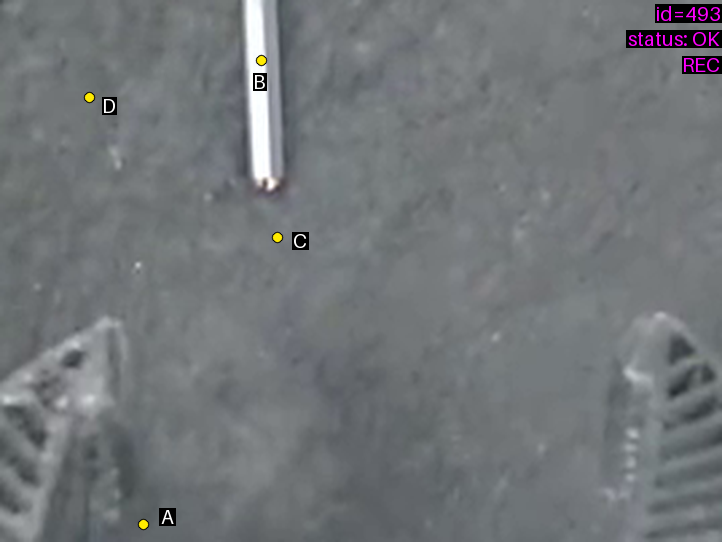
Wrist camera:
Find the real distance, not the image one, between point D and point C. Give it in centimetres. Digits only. 3.1
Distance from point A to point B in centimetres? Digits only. 6.2
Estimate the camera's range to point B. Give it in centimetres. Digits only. 16.2
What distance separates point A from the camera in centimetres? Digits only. 15.4
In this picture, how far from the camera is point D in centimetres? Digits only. 15.9
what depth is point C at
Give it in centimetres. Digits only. 16.2
